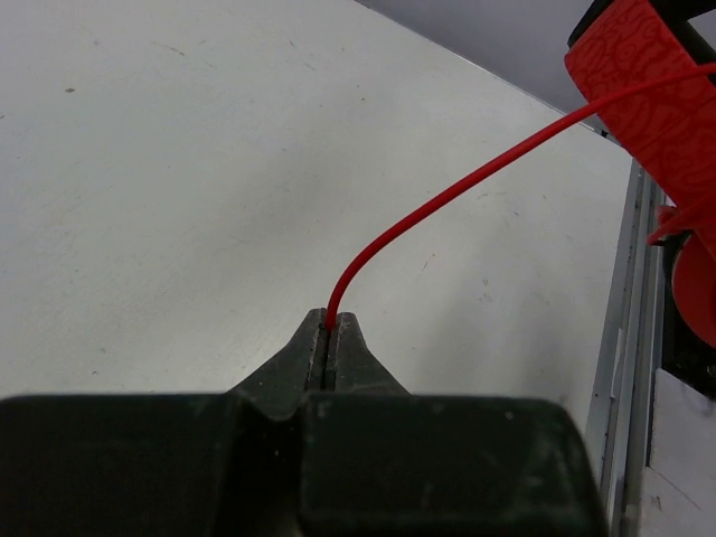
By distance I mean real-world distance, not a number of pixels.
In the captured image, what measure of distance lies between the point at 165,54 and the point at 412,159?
0.849ft

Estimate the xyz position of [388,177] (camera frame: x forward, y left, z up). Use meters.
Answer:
(0.403, -0.036, 0.088)

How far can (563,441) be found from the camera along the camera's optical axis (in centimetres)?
3.2

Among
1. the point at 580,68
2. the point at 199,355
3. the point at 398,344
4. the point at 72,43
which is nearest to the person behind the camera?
the point at 580,68

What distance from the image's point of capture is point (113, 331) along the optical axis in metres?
0.261

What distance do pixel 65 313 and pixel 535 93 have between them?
0.634 m

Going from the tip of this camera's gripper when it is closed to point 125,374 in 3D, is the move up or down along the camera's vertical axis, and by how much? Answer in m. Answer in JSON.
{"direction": "down", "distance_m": 0.041}

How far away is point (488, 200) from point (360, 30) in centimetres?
28.9

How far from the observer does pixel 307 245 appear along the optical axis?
13.19 inches

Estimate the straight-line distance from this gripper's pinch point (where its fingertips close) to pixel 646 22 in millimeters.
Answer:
153

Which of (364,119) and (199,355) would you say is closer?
(199,355)

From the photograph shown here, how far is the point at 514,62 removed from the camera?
0.612 meters

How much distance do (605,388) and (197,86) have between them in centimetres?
43.3

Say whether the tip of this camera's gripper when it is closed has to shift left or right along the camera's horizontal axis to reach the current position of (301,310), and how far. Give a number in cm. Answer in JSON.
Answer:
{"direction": "left", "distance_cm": 2.8}

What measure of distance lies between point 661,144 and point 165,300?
0.268 meters

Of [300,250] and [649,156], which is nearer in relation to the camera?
[649,156]

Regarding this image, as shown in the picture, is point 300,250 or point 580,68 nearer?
point 580,68

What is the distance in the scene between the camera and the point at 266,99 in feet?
1.380

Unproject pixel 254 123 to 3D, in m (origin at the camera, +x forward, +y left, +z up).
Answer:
(0.397, 0.086, 0.135)

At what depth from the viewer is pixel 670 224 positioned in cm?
15.0

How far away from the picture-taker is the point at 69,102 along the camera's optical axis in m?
0.353

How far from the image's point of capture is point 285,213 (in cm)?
34.8

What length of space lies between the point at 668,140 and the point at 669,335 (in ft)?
1.004

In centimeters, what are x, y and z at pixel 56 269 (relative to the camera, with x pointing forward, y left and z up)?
(27.3, 18.4, 0.2)

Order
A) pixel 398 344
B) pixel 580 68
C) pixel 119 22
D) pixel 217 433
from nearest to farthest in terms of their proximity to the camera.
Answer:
1. pixel 217 433
2. pixel 580 68
3. pixel 398 344
4. pixel 119 22

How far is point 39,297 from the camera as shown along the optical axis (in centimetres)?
26.1

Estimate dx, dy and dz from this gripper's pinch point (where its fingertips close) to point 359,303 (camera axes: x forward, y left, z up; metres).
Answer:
(0.168, -0.013, -0.006)
